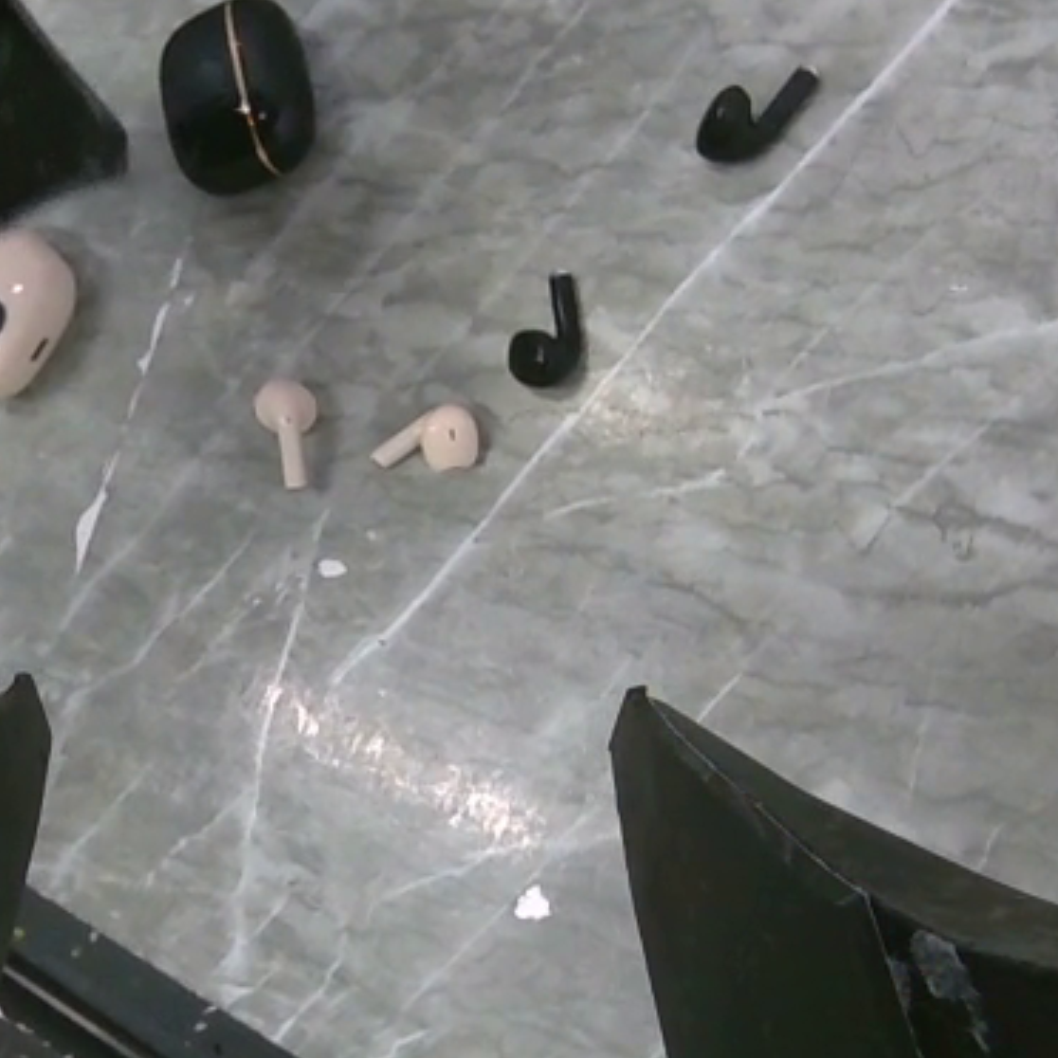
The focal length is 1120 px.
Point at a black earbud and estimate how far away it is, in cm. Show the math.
Location: (732, 135)
Edge pixels: (697, 134), (804, 106)
Span in pixels = √((804 - 697)² + (134 - 106)²) = 111 px
Physical span ≈ 2.7 cm
Depth = focal length · physical span / span in pixels = 1120 · 2.7 / 111 = 27.2 cm
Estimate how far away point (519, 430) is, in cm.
29.9
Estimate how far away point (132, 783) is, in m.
0.34
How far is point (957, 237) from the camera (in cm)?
25.8
